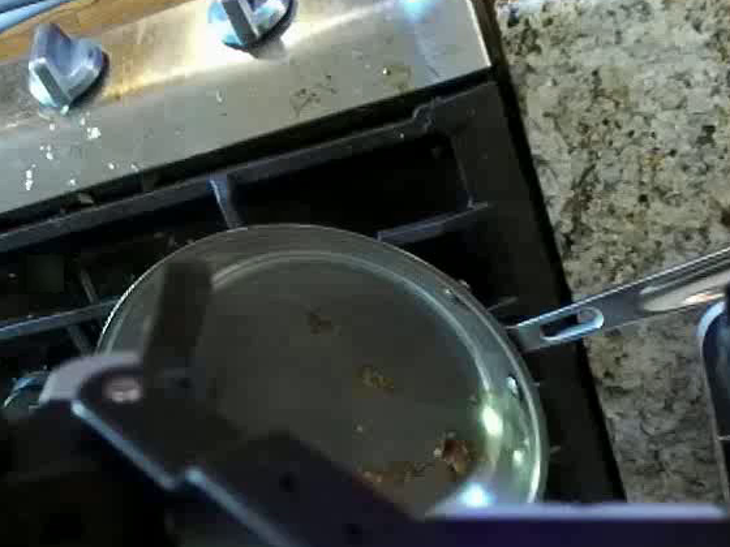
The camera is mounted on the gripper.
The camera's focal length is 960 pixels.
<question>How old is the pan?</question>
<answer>I can't tell the pan's age from a photo.</answer>
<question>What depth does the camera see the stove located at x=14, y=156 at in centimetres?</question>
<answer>Around 57.2 centimeters.</answer>
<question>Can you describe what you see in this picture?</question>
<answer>A metal pan with some brown bits in it sits on the black grates of a gas stove beside a speckled stone countertop, with dark gripper parts blurred in the foreground.</answer>
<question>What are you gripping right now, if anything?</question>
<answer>Nothing that I can clearly see.</answer>
